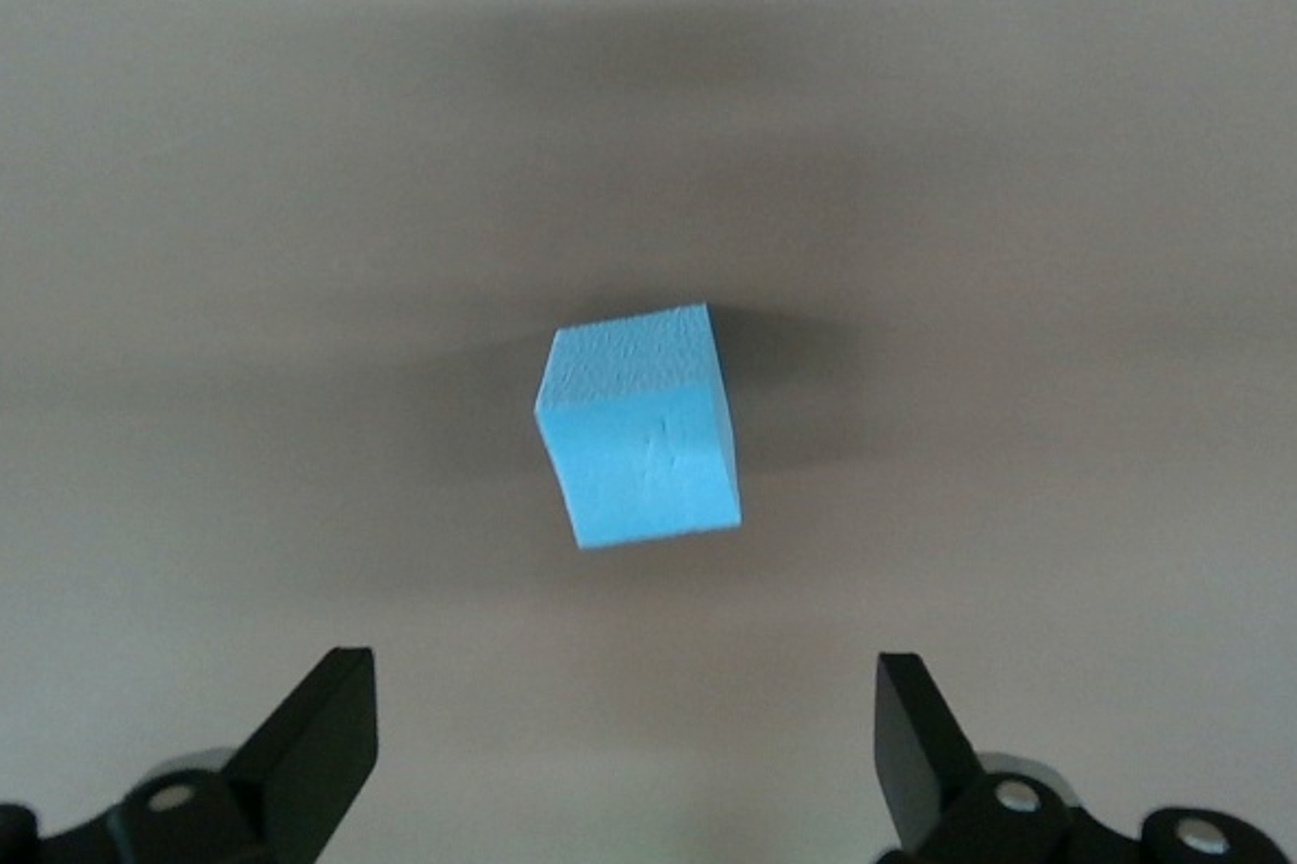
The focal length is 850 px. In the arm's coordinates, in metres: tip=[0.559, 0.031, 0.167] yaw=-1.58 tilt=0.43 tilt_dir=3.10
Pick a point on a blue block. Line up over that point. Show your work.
Blue block: at (628, 410)
Where the gripper would land: (659, 273)
Gap right in the picture ≈ -0.008 m
Gap up in the picture ≈ -0.018 m
Picture right, in the arm's axes = (cos(yaw), sin(yaw)) = (cos(-1.58), sin(-1.58)) = (-0.009, -1.000)
Picture up, in the arm's axes = (-sin(yaw), cos(yaw)) = (1.000, -0.009)
Move = gap right × picture right + gap up × picture up = -0.008 × (-0.009, -1.000) + (-0.018) × (1.000, -0.009) = (-0.018, 0.008) m
Target = tip + move = (0.559, 0.031) + (-0.018, 0.008) = (0.541, 0.039) m
Distance to move = √((-0.018)² + 0.008²) = 0.01970 m
Lined up before moving (within 0.02 m)? 0.01970 < 0.02, so yes
